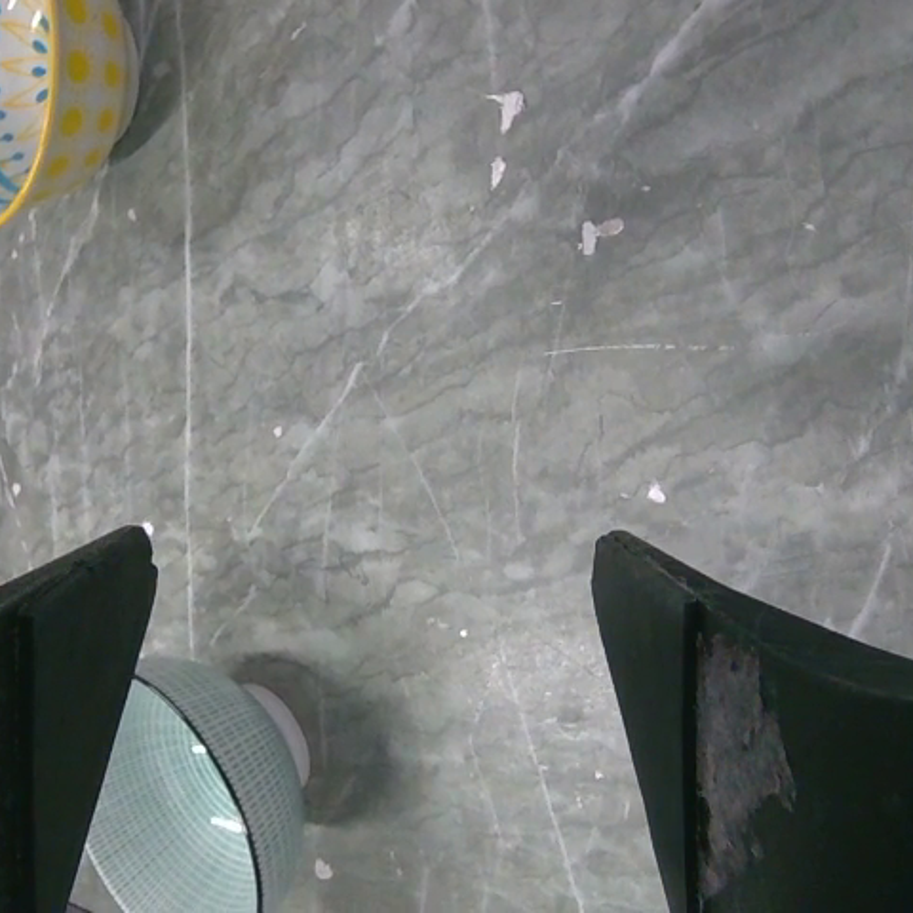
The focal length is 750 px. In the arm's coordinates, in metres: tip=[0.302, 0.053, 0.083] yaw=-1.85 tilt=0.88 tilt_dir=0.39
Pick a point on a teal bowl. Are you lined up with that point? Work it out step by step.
Teal bowl: pixel (198, 822)
Where the gripper would land if lowered straight down: (551, 462)
Gap right in the image: about -0.136 m
Gap up in the image: about -0.169 m
Image right, in the arm's axes = (cos(yaw), sin(yaw)) = (cos(-1.85), sin(-1.85)) = (-0.276, -0.961)
Image up, in the arm's axes = (-sin(yaw), cos(yaw)) = (0.961, -0.276)
Move = gap right * image right + gap up * image up = -0.136 * (-0.276, -0.961) + (-0.169) * (0.961, -0.276) = (-0.125, 0.177) m
Target = tip + move = (0.302, 0.053) + (-0.125, 0.177) = (0.177, 0.230) m
Distance to move = sqrt((-0.125)^2 + 0.177^2) = 0.217 m
Lined up (within 0.02 m)? 0.217 >= 0.02, so no
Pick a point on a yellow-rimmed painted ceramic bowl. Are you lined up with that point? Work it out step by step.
Yellow-rimmed painted ceramic bowl: pixel (2, 96)
Where the gripper would land if lowered straight down: (551, 462)
Gap right in the image: about -0.231 m
Gap up in the image: about 0.119 m
Image right, in the arm's axes = (cos(yaw), sin(yaw)) = (cos(-1.85), sin(-1.85)) = (-0.276, -0.961)
Image up, in the arm's axes = (-sin(yaw), cos(yaw)) = (0.961, -0.276)
Move = gap right * image right + gap up * image up = -0.231 * (-0.276, -0.961) + 0.119 * (0.961, -0.276) = (0.178, 0.189) m
Target = tip + move = (0.302, 0.053) + (0.178, 0.189) = (0.480, 0.242) m
Distance to move = sqrt(0.178^2 + 0.189^2) = 0.260 m
Lined up (within 0.02 m)? 0.260 >= 0.02, so no
